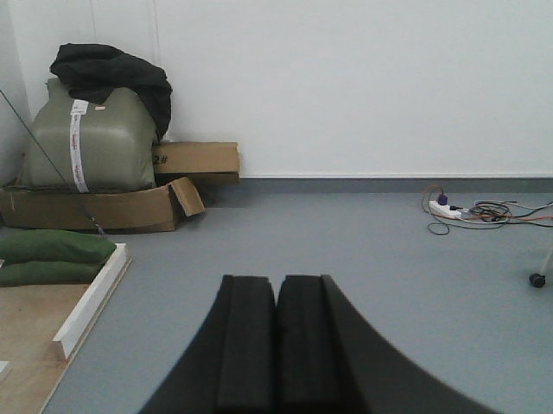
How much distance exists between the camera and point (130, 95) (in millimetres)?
2234

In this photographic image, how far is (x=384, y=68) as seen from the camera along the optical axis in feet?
8.079

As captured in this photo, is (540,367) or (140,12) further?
(140,12)

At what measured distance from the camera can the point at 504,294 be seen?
1.710 meters

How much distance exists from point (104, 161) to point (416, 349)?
61.81 inches

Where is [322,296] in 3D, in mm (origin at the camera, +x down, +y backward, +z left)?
(28, -117, -13)

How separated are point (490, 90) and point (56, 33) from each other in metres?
2.477

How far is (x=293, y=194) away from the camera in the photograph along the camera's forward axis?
2717 millimetres

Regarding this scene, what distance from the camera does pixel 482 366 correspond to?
1.346m

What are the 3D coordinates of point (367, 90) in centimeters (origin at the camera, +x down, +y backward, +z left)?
(-59.6, -250.9, -53.2)

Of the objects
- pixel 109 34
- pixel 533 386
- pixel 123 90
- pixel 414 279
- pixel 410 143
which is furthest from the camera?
pixel 410 143

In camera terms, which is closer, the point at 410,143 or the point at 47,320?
the point at 47,320

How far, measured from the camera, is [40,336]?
1447 mm

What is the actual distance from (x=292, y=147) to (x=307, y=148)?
0.297ft

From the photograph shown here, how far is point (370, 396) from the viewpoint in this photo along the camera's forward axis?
76mm

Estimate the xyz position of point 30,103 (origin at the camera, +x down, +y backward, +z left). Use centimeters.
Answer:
(-52.8, -253.8, 144.0)

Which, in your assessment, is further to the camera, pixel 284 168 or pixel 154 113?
pixel 284 168

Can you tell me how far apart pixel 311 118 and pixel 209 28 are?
0.767 meters

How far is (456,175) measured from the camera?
8.835ft

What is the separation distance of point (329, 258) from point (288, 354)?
1904 millimetres

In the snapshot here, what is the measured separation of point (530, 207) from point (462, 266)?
3.107ft

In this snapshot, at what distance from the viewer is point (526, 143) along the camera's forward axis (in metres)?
2.626

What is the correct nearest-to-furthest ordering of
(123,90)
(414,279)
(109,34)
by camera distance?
(414,279) < (123,90) < (109,34)
